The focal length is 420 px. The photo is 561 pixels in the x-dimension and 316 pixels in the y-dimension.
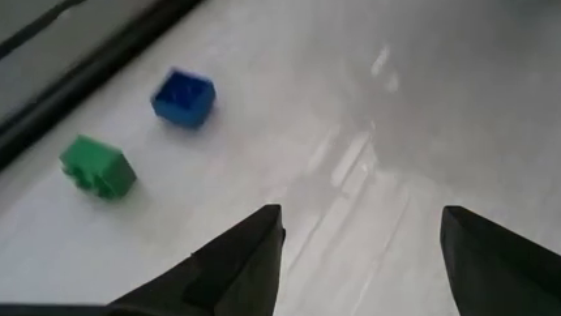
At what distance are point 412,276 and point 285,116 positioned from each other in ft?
0.466

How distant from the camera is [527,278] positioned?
0.211 ft

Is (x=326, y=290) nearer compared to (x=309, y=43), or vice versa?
(x=326, y=290)

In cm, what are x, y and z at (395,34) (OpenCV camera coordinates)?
(10.0, -10.7, 35.8)

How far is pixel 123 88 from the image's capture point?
33.2 cm

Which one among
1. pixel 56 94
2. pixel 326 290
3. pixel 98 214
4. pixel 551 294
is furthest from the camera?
pixel 56 94

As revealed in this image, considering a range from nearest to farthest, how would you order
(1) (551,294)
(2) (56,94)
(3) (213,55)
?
(1) (551,294), (2) (56,94), (3) (213,55)

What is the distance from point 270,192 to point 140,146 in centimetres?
9.9

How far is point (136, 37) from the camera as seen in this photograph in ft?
1.132

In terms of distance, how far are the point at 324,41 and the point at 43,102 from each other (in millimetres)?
217

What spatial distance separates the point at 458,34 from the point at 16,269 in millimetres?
368

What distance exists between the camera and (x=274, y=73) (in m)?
0.337

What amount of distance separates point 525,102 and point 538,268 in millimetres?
293

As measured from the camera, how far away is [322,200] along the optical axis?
27.4 centimetres

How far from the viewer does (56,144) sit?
30.5 centimetres

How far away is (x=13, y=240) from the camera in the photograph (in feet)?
0.878

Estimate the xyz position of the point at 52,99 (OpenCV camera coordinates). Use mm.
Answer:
(-160, -41, 309)

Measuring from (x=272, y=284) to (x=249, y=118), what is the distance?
0.226 metres

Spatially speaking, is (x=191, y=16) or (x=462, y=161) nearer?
(x=462, y=161)

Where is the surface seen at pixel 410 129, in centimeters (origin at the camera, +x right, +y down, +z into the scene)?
(9.5, -2.1, 30.2)

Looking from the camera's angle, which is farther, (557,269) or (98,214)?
(98,214)

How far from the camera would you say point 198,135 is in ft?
1.004

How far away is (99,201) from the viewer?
0.918ft
